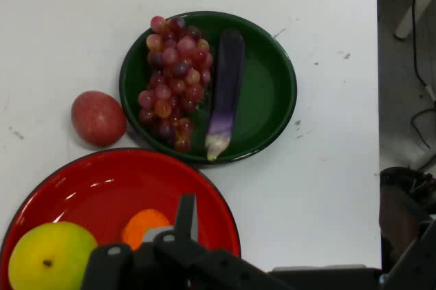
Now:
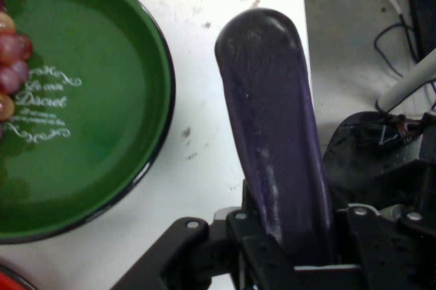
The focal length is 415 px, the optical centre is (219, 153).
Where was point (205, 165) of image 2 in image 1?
[307, 143]
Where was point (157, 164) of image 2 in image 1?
[278, 138]
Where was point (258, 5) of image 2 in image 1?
[348, 57]
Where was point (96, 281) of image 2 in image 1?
[236, 196]
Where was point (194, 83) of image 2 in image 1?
[305, 95]
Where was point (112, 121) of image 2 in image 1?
[255, 108]
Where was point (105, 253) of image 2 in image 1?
[242, 182]
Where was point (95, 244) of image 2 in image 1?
[237, 176]
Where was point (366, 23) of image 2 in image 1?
[406, 104]
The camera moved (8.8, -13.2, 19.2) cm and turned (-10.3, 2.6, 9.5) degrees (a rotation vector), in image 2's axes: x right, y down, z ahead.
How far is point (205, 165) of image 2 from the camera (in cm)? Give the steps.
Same point in image 1: (307, 143)
Lens distortion: small
With the camera's turn undone = (307, 143) rotated by (10.3, -2.6, -9.5) degrees = (280, 55)
Disparity in y = 55 - 165 = -110 px
Pixels from centre = 55 - 153 = -98 px
Depth = (focal length * move down - pixels from centre * move ahead) / disparity = (415 * (-13.2) - (-98) * 19.2) / (-110) = (-5478 - (-1881.6)) / (-110) = -3596.4 / (-110) = 32.7 cm
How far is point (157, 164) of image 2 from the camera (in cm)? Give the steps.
Same point in image 1: (278, 138)
Lens distortion: small
With the camera's turn undone = (278, 138) rotated by (10.3, -2.6, -9.5) degrees = (251, 54)
Disparity in y = 54 - 164 = -110 px
Pixels from centre = 54 - 153 = -99 px
Depth = (focal length * move down - pixels from centre * move ahead) / disparity = (415 * (-13.2) - (-99) * 19.2) / (-110) = (-5478 - (-1900.8)) / (-110) = -3577.2 / (-110) = 32.5 cm
